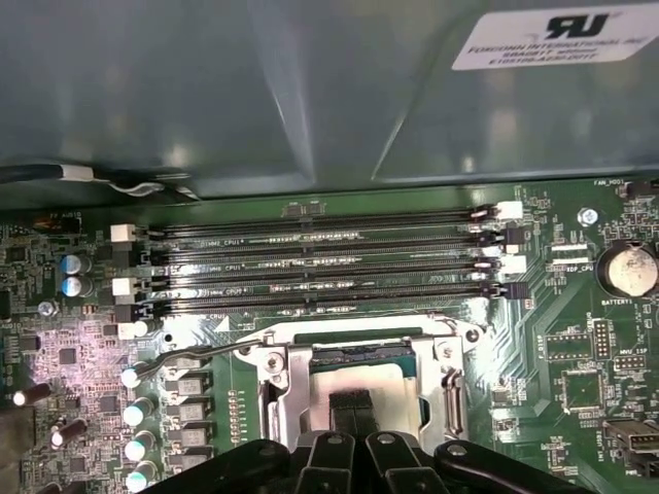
- Quick one: depth of the surface at (642, 250) in centimetres? Format: JSON
- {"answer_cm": 16.4}
- ok so the surface at (186, 249) and the surface at (533, 144), which one is further away from the camera in this shot
Format: JSON
- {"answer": "surface at (186, 249)"}
- does the camera sit more than 10 cm from the surface at (599, 244)
Format: JSON
- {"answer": true}
